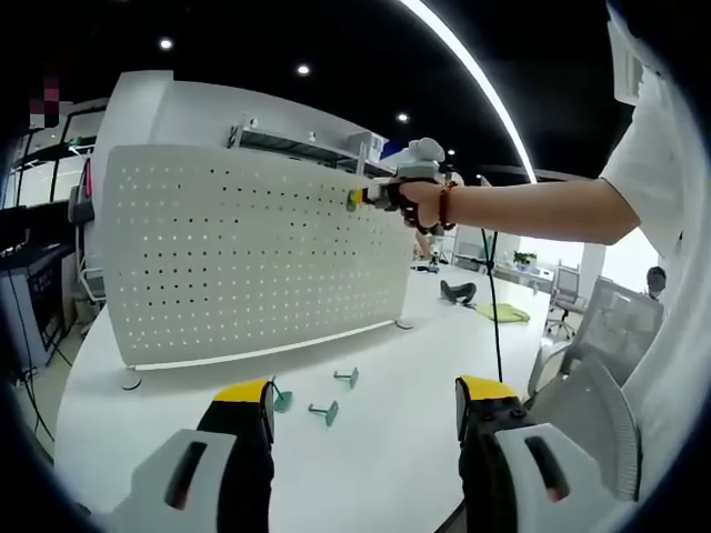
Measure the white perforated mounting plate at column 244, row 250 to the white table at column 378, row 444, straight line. Approx. 0.360 m.
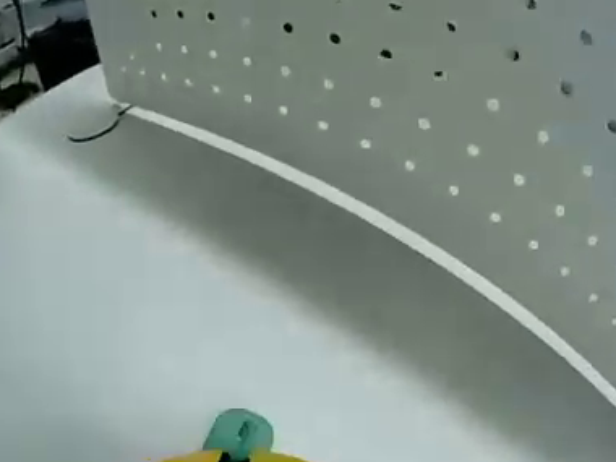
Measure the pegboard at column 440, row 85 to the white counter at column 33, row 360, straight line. Approx. 0.234 m.
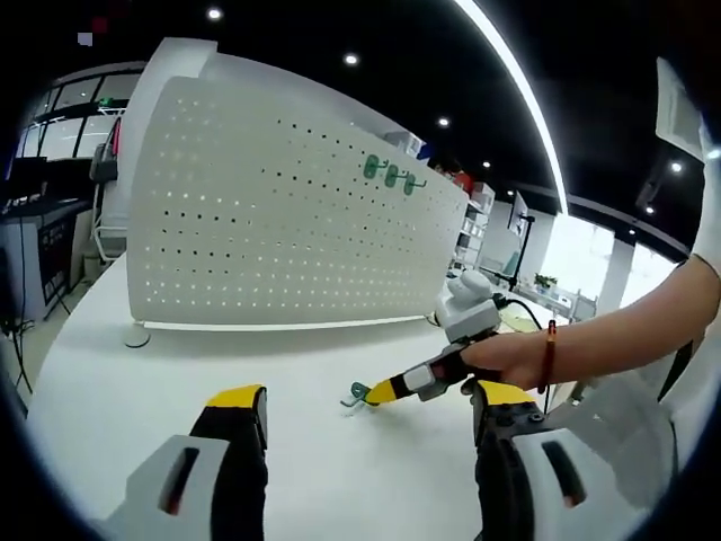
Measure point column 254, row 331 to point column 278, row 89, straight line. Approx. 2.910 m.
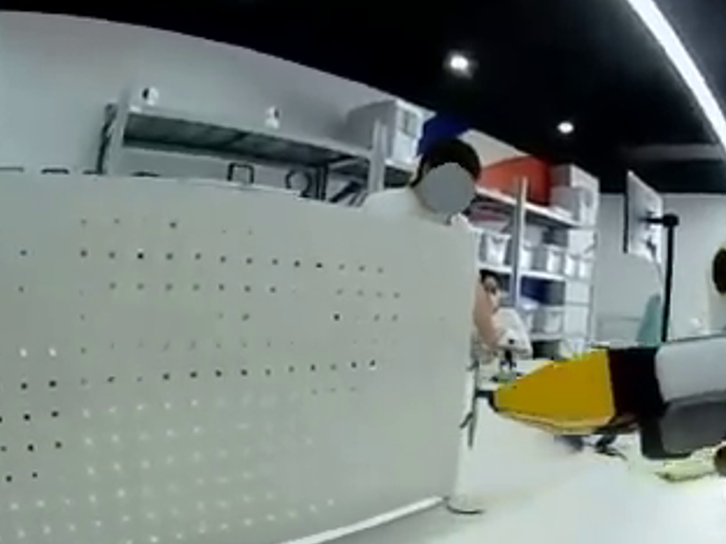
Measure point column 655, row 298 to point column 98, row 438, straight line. Approx. 2.187 m.
